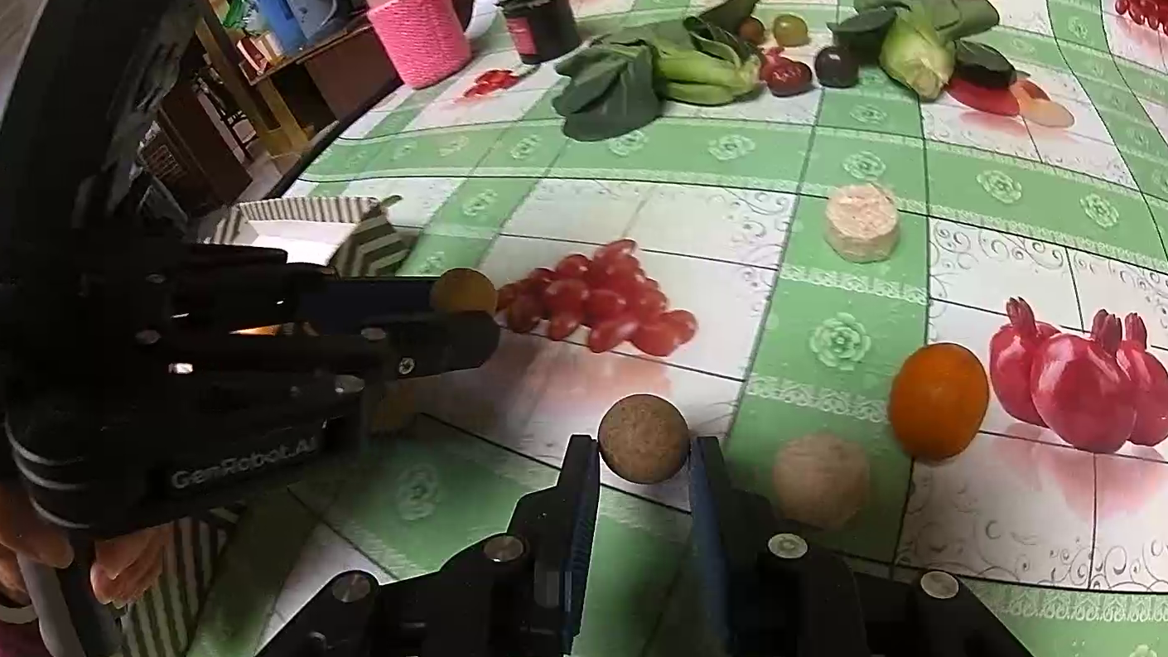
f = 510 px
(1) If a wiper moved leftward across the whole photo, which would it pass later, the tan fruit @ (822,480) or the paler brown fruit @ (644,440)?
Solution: The paler brown fruit
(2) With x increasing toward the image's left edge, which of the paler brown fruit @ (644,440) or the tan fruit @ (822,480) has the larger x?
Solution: The paler brown fruit
